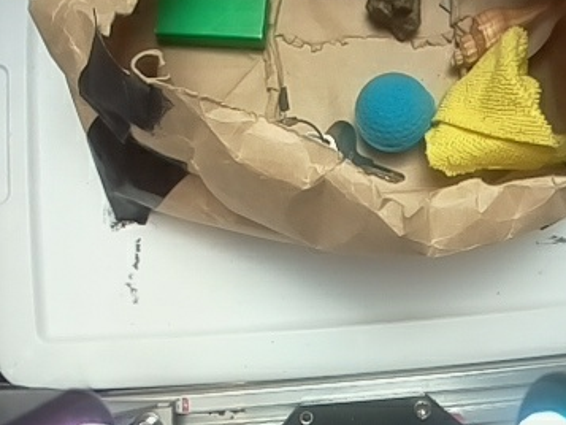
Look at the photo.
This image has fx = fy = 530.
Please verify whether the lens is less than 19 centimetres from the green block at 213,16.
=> No.
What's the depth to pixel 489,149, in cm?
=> 25.4 centimetres.
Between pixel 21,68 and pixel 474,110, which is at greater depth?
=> Pixel 21,68.
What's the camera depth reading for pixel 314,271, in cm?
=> 29.3 centimetres.
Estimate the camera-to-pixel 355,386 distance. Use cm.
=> 28.5 centimetres.
